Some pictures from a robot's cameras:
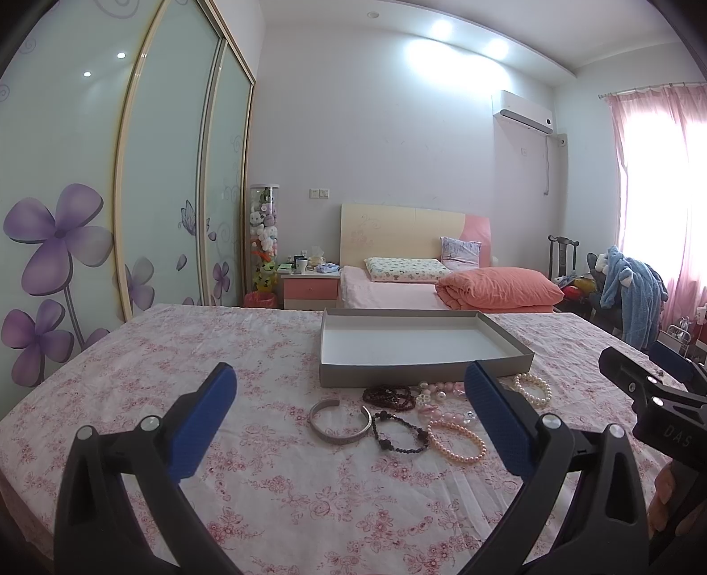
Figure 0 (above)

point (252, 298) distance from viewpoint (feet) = 6.8
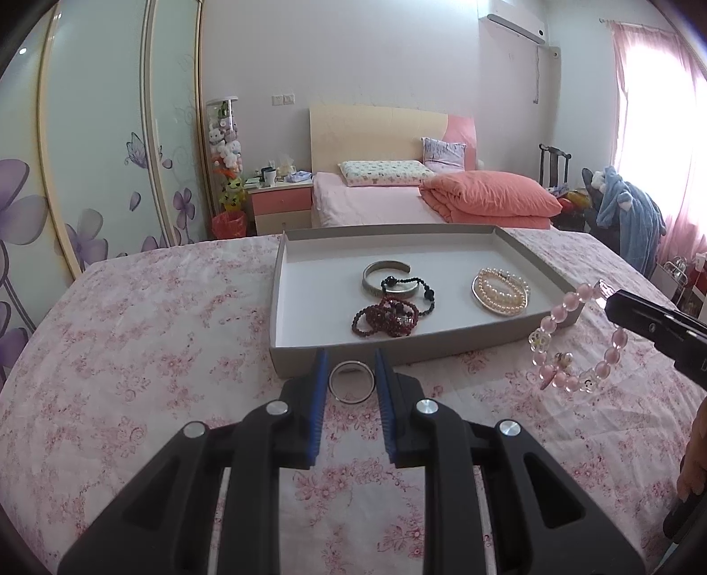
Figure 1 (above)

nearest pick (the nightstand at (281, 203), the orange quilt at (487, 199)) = orange quilt
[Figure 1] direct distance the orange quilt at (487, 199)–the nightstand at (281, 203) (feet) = 4.4
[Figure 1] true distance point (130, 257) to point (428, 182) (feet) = 4.9
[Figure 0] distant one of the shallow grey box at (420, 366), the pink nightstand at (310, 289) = pink nightstand
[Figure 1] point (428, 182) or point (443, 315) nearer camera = point (443, 315)
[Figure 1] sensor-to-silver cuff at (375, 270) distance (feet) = 1.1
